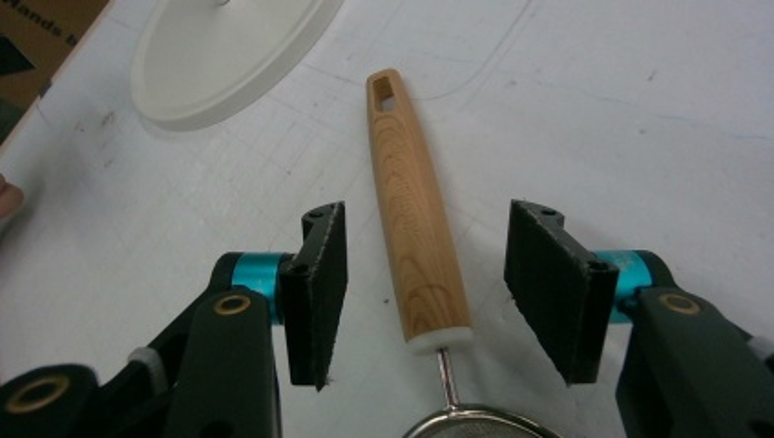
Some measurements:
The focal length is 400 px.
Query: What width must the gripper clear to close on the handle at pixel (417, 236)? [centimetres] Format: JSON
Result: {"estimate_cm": 2.2}
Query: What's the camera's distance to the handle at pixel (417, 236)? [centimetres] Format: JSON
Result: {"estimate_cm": 13.4}
